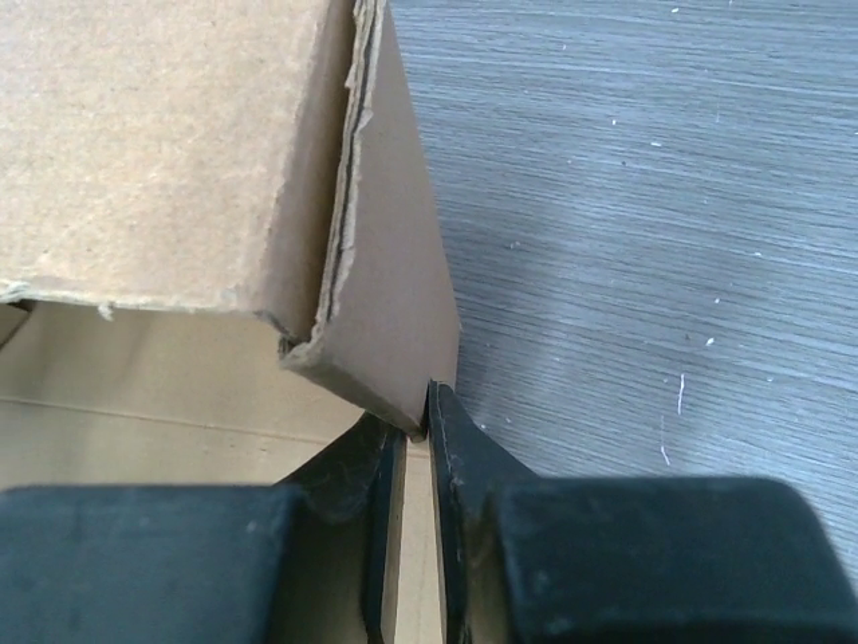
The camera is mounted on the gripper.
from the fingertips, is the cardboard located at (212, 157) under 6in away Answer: Yep.
